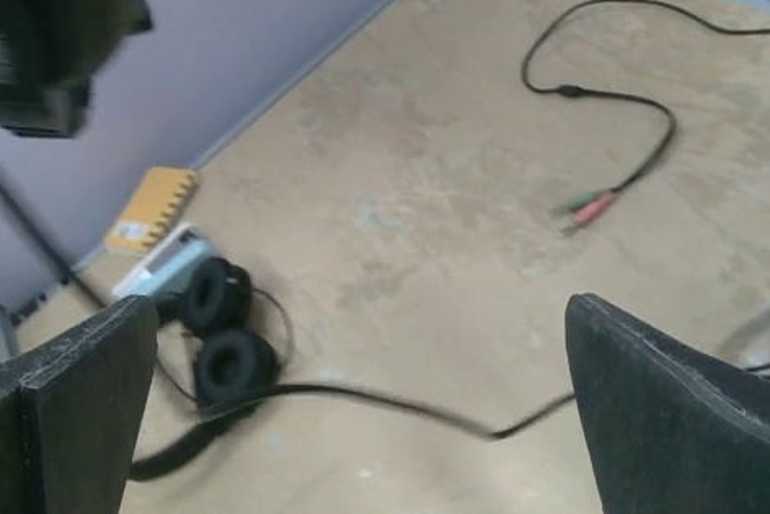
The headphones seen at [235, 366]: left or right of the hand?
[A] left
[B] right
A
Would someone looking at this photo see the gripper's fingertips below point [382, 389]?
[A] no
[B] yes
A
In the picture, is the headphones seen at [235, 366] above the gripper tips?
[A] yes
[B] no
B
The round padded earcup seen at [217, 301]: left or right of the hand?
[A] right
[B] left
B
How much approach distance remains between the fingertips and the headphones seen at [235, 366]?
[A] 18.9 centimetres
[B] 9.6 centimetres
A
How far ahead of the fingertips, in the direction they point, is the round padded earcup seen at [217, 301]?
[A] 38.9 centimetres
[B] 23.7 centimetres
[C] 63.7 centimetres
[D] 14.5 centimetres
B
